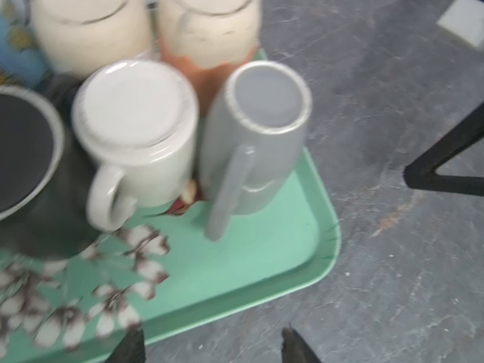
Does hugging the right side of the frame give less or more clearance from the white mug at pixel 135,103 than hugging the left side? more
If you subtract the horizontal image position of the white mug at pixel 135,103 from that of the grey mug at pixel 261,111, measured from the left edge, is the result positive? yes
